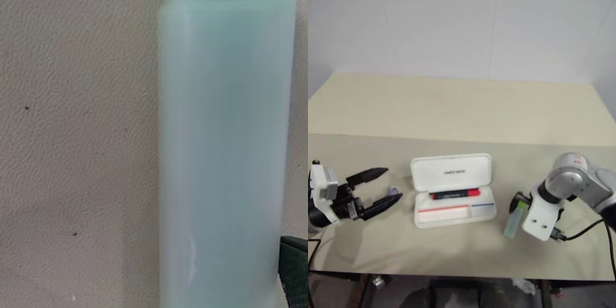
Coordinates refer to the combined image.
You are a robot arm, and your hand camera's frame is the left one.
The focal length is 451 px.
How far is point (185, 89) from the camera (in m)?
0.082
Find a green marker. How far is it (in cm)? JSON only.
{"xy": [226, 282], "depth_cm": 9.1}
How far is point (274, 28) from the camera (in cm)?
7.8
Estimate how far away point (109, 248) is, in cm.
10.0
